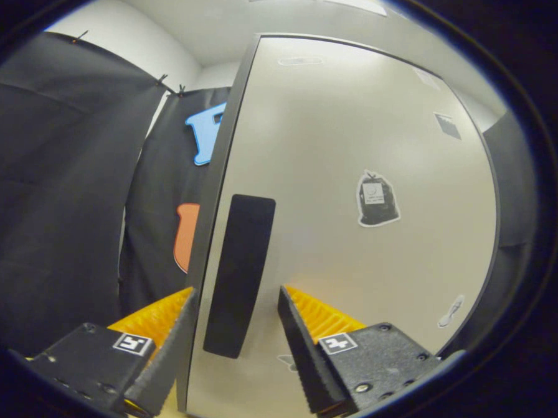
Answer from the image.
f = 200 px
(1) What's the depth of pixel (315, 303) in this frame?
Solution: The depth is 0.116 m.
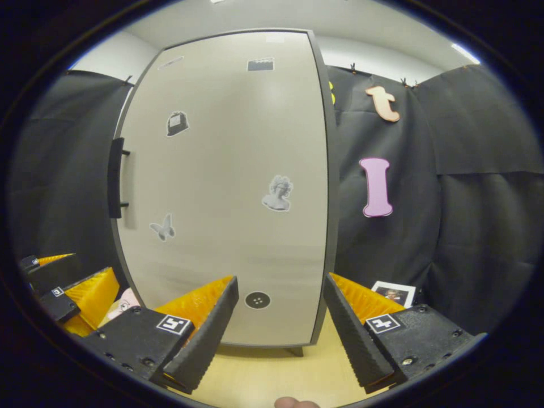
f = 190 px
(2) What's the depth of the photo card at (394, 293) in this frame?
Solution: The depth is 0.417 m.
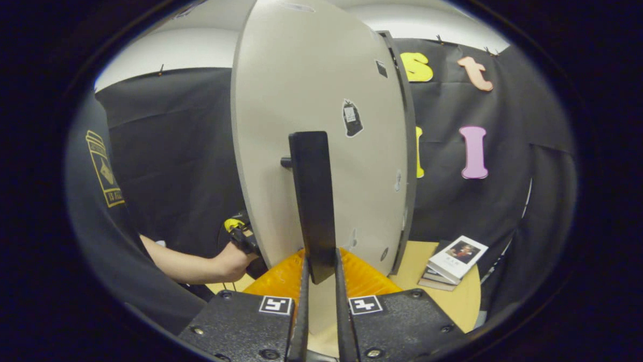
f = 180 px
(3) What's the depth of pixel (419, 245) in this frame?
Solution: The depth is 0.711 m.
